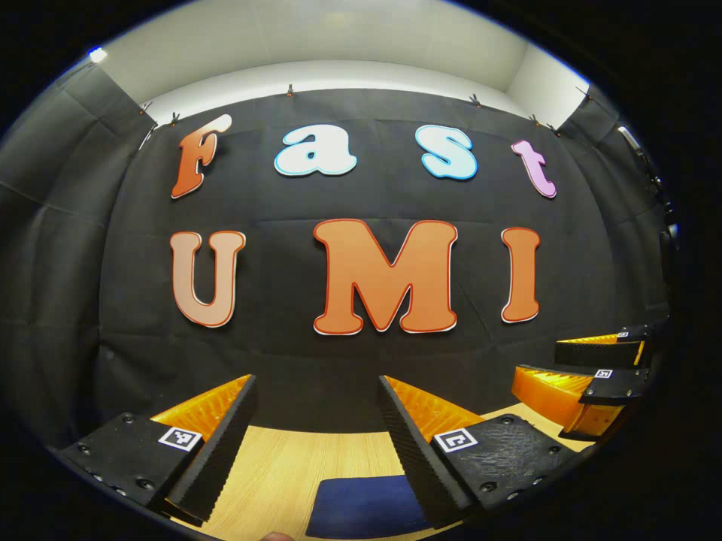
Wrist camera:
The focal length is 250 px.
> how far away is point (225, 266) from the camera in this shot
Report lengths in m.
0.567 meters
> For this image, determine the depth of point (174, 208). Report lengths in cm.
56.9 centimeters
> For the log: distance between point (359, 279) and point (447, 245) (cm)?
23.2 centimeters
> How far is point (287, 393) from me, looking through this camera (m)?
0.555 meters
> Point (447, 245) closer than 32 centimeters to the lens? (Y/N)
N
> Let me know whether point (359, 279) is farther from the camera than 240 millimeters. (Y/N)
Y
